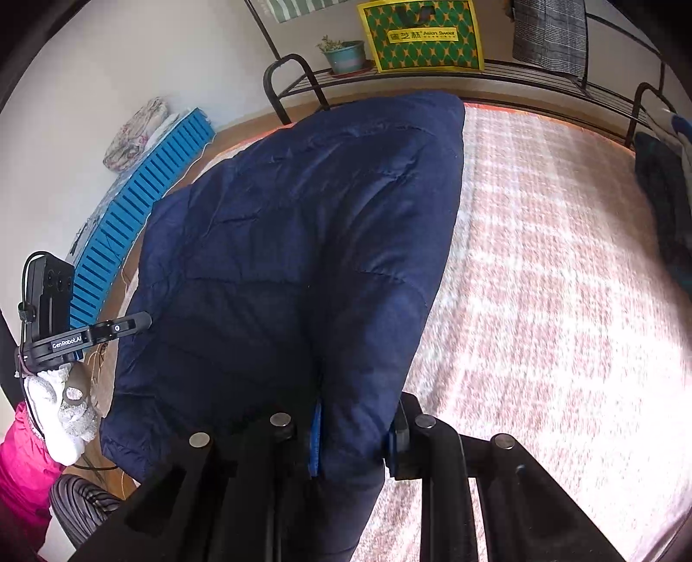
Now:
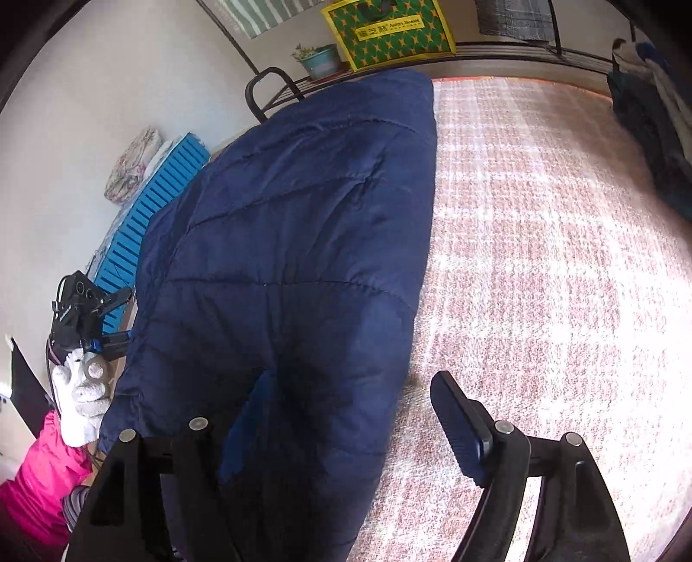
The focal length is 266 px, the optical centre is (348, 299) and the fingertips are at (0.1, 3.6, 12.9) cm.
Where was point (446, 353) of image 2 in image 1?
[472, 387]
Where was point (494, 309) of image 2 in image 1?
[514, 353]
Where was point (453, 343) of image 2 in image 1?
[479, 379]
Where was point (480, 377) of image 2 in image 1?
[497, 409]
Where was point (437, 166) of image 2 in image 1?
[476, 205]
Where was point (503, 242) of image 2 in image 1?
[528, 293]
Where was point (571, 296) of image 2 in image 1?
[576, 348]
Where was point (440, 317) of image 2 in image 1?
[470, 356]
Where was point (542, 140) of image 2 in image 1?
[570, 194]
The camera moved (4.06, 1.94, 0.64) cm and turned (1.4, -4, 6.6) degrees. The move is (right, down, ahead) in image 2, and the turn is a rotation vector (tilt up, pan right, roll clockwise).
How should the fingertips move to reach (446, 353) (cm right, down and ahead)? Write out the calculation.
In image 1: (472, 387)
Lens distortion: too large to triangulate
Estimated depth: about 12.7 cm
Right of the camera: about 5.0 cm
Down from the camera: about 2.8 cm
From the fingertips = (right, down, depth) - fingertips = (5.0, 2.8, 12.7) - (0.1, 3.6, 12.9) = (4.9, -0.8, -0.2) cm
Between the fingers? maybe
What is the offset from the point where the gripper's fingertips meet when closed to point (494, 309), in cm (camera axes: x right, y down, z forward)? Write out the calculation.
In image 1: (514, 353)
Lens distortion: too large to triangulate
Estimated depth: about 12.5 cm
Right of the camera: about 7.7 cm
Down from the camera: about 0.6 cm
From the fingertips = (right, down, depth) - fingertips = (7.7, 0.6, 12.5) - (0.1, 3.6, 12.9) = (7.6, -3.0, -0.4) cm
Between the fingers? no
